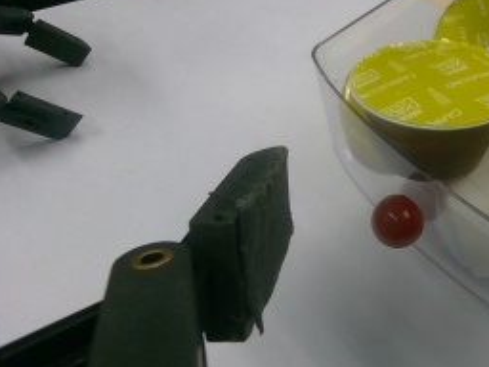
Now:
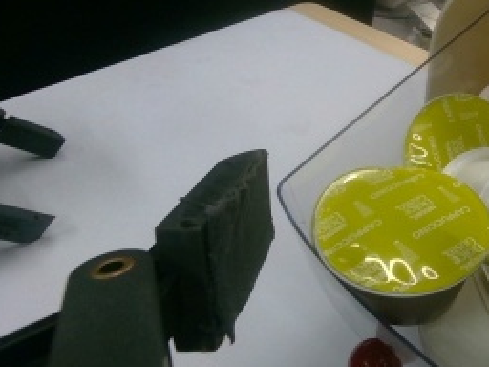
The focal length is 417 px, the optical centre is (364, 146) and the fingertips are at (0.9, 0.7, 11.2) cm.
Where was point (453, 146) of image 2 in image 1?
[483, 38]
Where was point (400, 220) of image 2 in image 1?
[433, 75]
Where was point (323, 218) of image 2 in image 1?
[358, 73]
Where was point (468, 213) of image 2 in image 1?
out of view
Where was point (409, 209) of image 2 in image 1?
[443, 68]
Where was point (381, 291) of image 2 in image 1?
[414, 124]
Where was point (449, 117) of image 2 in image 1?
[482, 10]
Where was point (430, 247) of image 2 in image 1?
[463, 95]
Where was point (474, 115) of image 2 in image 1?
out of view
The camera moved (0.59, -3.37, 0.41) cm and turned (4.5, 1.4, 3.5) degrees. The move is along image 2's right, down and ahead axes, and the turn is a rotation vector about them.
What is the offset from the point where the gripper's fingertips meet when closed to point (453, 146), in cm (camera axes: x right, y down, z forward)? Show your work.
Same point in image 1: (483, 38)
Lens distortion: small
With the camera's turn undone = (483, 38) rotated by (-4.5, -1.4, -3.5) degrees = (464, 66)
Disparity in y = 66 - 146 = -80 px
Pixels from centre = 66 - 146 = -80 px
Depth = (focal length · move down - pixels from centre · move ahead) / disparity = (417 · (-3.37) - (-80) · 0.41) / (-80) = (-1405.29 - (-32.8)) / (-80) = -1372.49 / (-80) = 17.2 cm
Right of the camera = (x - centre x) · depth / focal length = (453 - 364) · 17.2 / 417 = 3.7 cm
Down from the camera = (y - centre y) · depth / focal length = (146 - 146) · 17.2 / 417 = 0.0 cm
From the fingertips = (right, down, depth) - fingertips = (3.7, 0.0, 17.2) - (0.9, 0.7, 11.2) = (2.8, -0.7, 6.0) cm
Between the fingers? no
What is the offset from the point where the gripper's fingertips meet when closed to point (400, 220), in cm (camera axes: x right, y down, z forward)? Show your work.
Same point in image 1: (433, 75)
Lens distortion: small
With the camera's turn undone = (433, 75) rotated by (-4.5, -1.4, -3.5) degrees = (419, 105)
Disparity in y = 105 - 220 = -115 px
Pixels from centre = 105 - 146 = -41 px
Depth = (focal length · move down - pixels from centre · move ahead) / disparity = (417 · (-3.37) - (-41) · 0.41) / (-115) = (-1405.29 - (-16.81)) / (-115) = -1388.48 / (-115) = 12.1 cm
Right of the camera = (x - centre x) · depth / focal length = (400 - 364) · 12.1 / 417 = 1.0 cm
Down from the camera = (y - centre y) · depth / focal length = (220 - 146) · 12.1 / 417 = 2.1 cm
From the fingertips = (right, down, depth) - fingertips = (1.0, 2.1, 12.1) - (0.9, 0.7, 11.2) = (0.1, 1.4, 0.9) cm
Between the fingers? maybe
